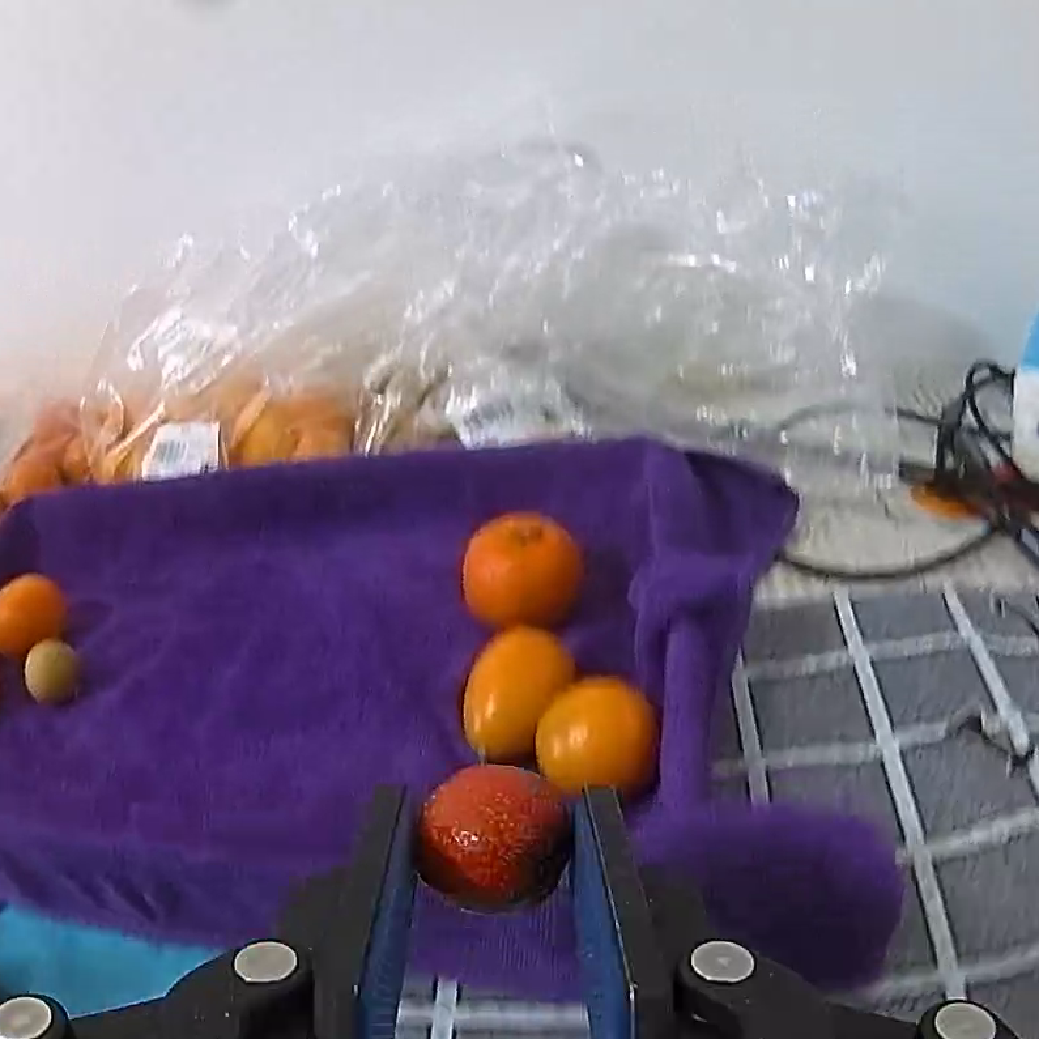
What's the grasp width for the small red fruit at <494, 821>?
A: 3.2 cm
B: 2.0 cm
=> B
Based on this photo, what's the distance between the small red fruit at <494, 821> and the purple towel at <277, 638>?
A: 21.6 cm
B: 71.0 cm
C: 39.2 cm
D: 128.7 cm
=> A
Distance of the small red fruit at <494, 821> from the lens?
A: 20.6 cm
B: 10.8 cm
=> B
